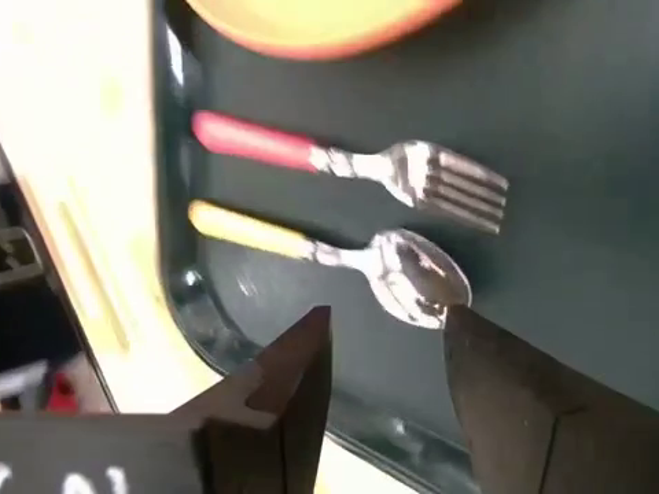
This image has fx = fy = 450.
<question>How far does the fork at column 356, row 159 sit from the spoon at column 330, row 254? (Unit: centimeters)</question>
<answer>5.4 cm</answer>
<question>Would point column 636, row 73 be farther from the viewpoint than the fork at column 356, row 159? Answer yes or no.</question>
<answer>no</answer>
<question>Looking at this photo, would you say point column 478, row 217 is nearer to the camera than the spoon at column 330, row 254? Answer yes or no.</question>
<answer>yes</answer>
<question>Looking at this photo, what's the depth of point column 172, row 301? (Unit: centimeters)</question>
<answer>30.7 cm</answer>
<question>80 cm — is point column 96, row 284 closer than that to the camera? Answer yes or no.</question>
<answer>yes</answer>
